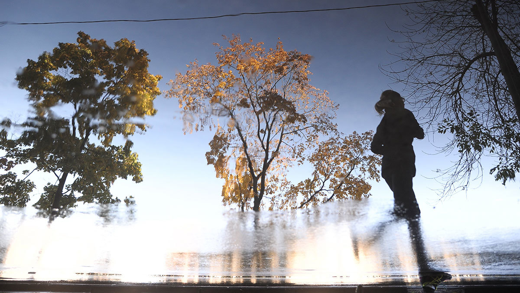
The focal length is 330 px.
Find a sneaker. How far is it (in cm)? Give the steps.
Location: (432, 280)
Edges: (420, 283), (450, 274)
Span in the image = sqrt((450 - 420)^2 + (283 - 274)^2) = 31 px
Real span ≈ 27.0 cm
Depth = focal length * real span / span in the image = 330 * 27.0 / 31 = 287.4 cm
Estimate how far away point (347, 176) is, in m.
1.785
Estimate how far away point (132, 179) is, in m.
1.779
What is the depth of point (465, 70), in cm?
203.8
